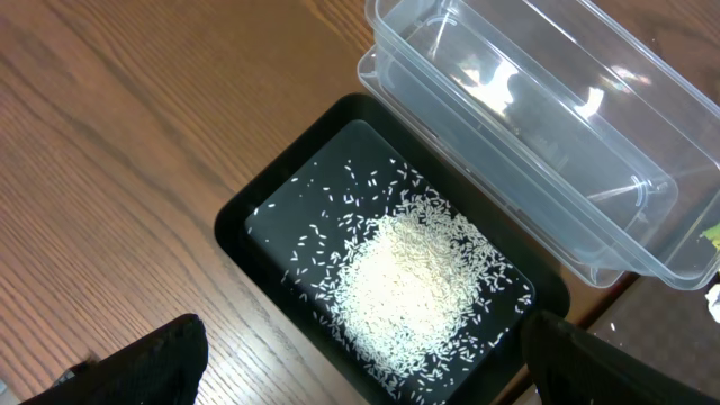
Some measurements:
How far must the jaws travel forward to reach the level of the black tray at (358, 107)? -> 11.5 inches.
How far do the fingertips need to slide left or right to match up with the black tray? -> Left by 0.2 inches.
